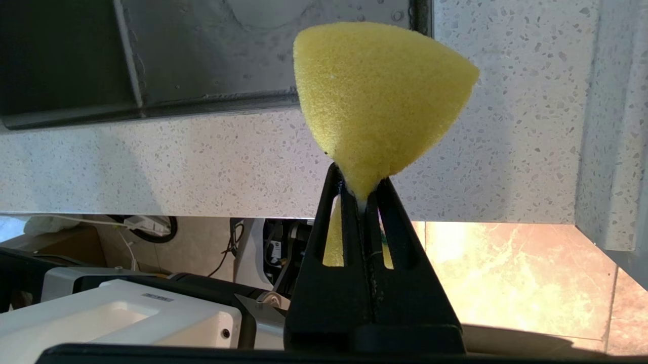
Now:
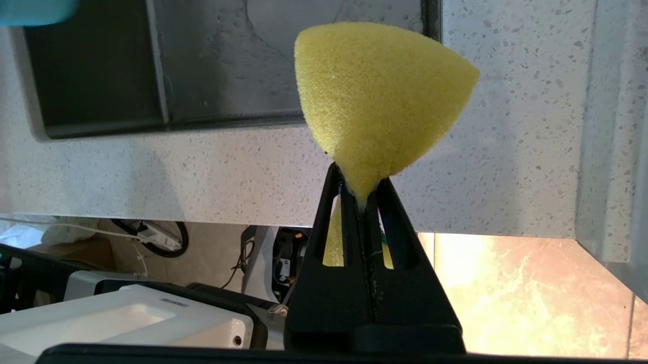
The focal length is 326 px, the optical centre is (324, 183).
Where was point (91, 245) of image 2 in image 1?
[77, 234]
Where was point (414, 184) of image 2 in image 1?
[404, 171]
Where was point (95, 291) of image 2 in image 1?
[74, 289]
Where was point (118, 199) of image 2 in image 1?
[88, 194]
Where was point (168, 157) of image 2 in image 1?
[138, 148]
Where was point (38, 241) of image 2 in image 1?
[21, 232]
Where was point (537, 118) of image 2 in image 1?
[537, 96]
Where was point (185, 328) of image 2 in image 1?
[168, 328]
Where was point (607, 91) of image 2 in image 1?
[616, 64]
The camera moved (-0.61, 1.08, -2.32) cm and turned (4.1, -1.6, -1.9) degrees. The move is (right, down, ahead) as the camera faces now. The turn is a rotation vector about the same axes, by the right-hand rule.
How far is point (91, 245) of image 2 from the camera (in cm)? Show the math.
In image 1: (77, 234)
Lens distortion: small
With the camera's turn undone = (77, 234) rotated by (-4.1, 1.6, 1.9) degrees = (86, 249)
Disparity in x = 86 − 91 = -5 px, too small to triangulate
Depth by eye ≈ 162.1 cm
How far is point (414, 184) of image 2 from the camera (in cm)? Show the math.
In image 1: (404, 171)
Lens distortion: small
With the camera's turn undone = (404, 171) rotated by (-4.1, 1.6, 1.9) degrees = (414, 197)
Disparity in y = 197 − 184 = 13 px
Pixels from centre = 197 − 183 = 14 px
Depth = (focal length × move down − pixels from centre × move ahead) / disparity = (326 × 1.08 − 14 × (-2.32)) / 13 = (352.08 − (-32.48)) / 13 = 384.56 / 13 = 29.6 cm
